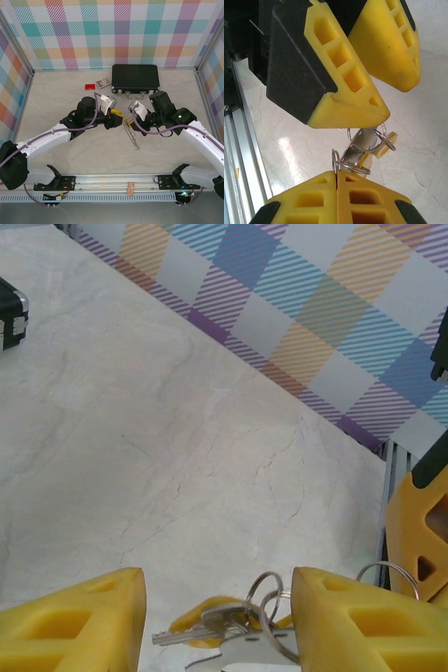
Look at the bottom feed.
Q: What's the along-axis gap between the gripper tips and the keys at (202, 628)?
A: 0.015 metres.
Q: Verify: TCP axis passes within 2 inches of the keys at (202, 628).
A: Yep.
